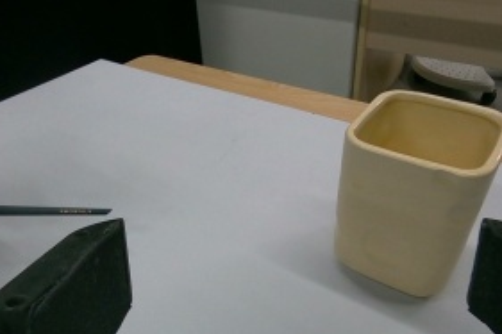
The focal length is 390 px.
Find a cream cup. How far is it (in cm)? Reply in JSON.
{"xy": [422, 188], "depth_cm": 20.4}
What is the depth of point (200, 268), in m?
0.294
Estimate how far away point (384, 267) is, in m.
0.252
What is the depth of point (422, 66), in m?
1.826
